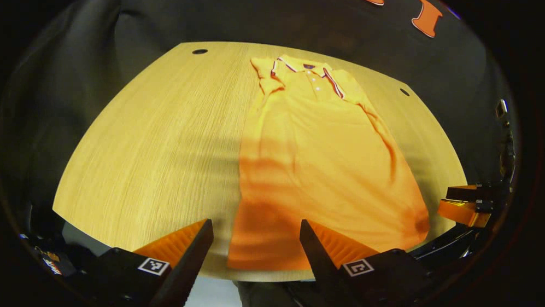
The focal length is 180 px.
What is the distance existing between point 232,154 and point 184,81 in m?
0.27

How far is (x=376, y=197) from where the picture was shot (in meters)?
0.23

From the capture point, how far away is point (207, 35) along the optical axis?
0.54 m

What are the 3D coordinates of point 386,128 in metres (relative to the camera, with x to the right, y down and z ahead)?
(0.257, -0.060, 0.331)

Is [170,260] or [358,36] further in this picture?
[358,36]

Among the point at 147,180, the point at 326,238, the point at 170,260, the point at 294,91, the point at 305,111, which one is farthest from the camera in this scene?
the point at 294,91

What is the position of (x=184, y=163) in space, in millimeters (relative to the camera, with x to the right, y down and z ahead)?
(-123, 16, 223)

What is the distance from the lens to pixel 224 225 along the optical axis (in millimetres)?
185

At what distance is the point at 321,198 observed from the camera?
22.2 cm

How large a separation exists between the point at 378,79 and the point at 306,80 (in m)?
0.43

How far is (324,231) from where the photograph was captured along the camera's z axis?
122 mm

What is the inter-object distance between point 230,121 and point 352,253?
270 mm

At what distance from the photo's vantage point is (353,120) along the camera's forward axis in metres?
0.34

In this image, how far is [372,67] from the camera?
643mm

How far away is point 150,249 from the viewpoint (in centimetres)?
7.6

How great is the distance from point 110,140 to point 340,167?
1.338 ft

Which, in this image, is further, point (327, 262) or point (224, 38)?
point (224, 38)
